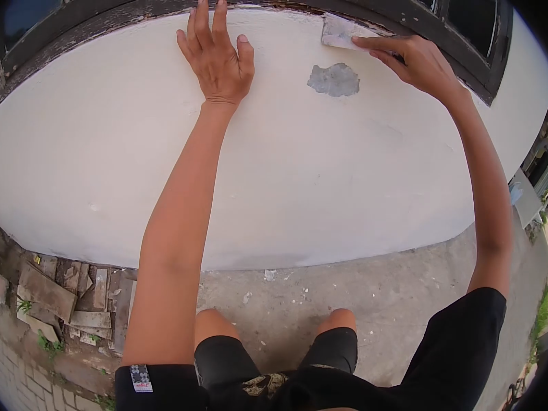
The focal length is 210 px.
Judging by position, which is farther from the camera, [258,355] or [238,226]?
[258,355]

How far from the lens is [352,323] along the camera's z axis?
0.604m

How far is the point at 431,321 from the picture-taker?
0.683 ft

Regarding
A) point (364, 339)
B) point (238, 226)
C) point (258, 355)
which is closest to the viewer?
point (238, 226)

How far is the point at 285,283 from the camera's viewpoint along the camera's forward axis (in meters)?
0.860

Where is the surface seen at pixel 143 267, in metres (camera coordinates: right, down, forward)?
(-0.132, 0.064, 0.178)

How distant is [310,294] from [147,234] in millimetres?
792

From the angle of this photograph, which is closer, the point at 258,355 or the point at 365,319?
the point at 258,355

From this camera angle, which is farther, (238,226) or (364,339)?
(364,339)

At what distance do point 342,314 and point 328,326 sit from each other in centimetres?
7.1

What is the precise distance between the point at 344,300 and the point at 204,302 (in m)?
0.607

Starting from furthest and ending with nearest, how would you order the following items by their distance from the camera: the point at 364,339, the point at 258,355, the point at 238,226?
the point at 364,339 > the point at 258,355 > the point at 238,226

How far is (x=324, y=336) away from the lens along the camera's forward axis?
0.581 m

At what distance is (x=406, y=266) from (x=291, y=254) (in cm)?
69.3

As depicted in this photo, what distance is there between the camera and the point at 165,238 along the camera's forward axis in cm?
19.1

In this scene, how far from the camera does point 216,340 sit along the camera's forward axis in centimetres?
52.5

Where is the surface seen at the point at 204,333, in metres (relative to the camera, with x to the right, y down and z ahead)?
(-0.206, 0.390, 0.530)

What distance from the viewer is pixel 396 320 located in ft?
2.506

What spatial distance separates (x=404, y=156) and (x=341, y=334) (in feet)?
1.822

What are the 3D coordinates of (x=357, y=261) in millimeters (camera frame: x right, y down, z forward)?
(411, 272, 946)

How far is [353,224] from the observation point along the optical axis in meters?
0.671

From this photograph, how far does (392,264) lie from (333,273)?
352 millimetres

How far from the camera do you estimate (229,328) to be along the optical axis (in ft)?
1.893
